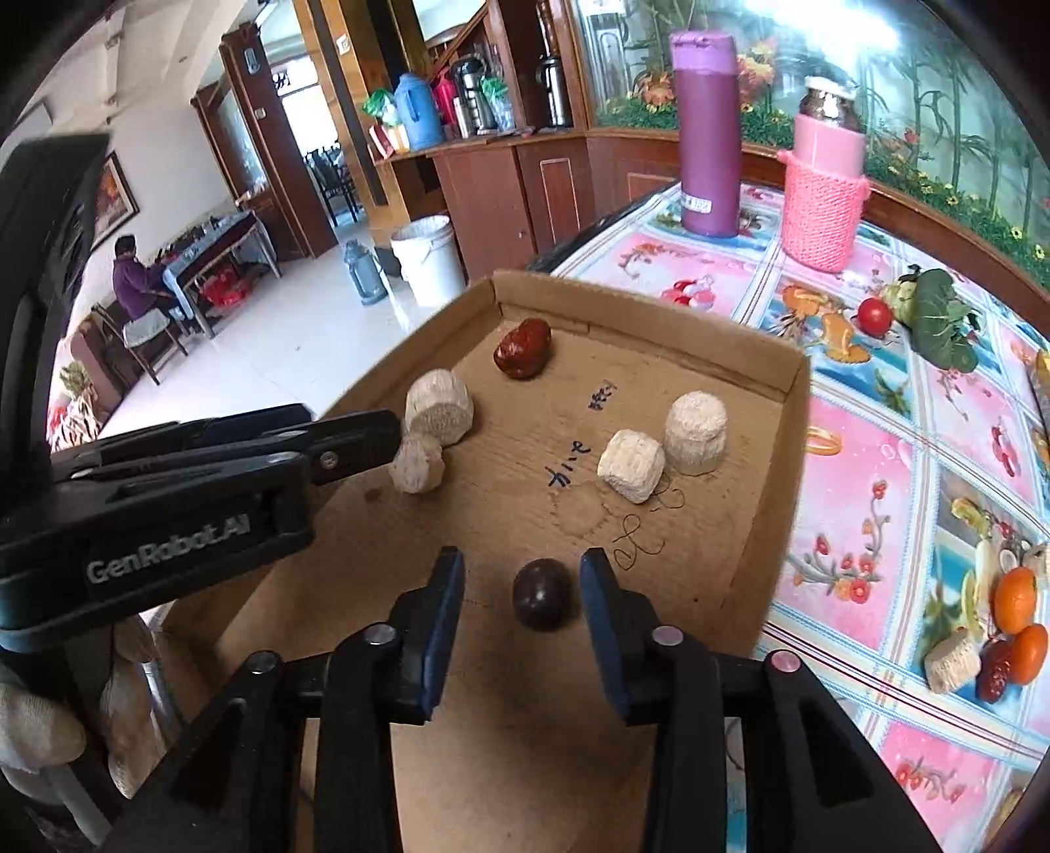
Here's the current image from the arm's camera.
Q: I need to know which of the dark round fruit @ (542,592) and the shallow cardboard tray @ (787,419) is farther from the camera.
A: The shallow cardboard tray
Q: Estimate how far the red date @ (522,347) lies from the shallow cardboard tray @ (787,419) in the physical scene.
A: ~14.5 cm
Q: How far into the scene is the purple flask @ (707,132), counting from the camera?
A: ~24.6 cm
